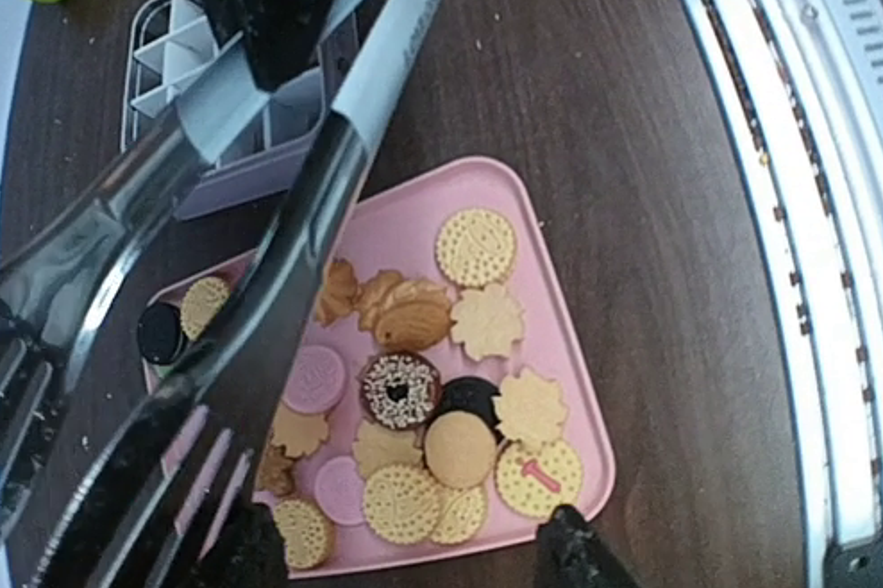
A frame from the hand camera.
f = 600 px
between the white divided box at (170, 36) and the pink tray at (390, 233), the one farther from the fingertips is the white divided box.
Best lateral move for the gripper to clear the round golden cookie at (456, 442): left.
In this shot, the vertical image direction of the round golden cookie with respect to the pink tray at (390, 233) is down.
